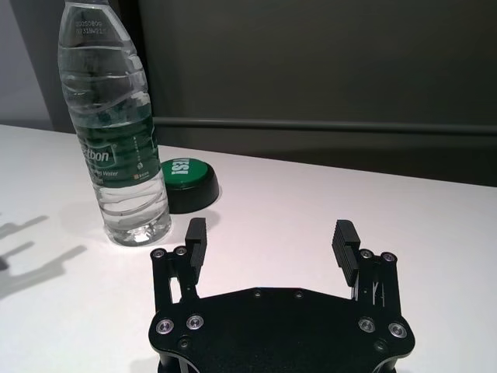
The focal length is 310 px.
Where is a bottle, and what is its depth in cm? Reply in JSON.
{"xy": [102, 74], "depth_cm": 21.7}
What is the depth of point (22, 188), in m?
0.39
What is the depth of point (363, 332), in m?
0.10
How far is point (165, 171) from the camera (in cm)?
35.4
